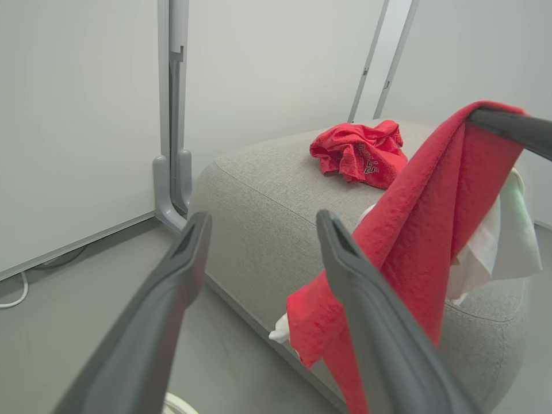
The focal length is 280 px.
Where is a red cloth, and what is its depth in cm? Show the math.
Position in the image: (355, 150)
Opposite edges: (356, 124), (360, 182)
Size in the image = sqrt((360 - 356)**2 + (182 - 124)**2) = 58 px
Real size ~ 9.2 cm
Distance = focal length * real size / size in the image = 280 * 9.2 / 58 = 44.4 cm
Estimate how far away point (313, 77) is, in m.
1.083
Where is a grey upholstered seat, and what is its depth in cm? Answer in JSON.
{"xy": [263, 190], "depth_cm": 45.1}
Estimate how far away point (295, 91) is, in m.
1.043
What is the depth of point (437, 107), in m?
1.234
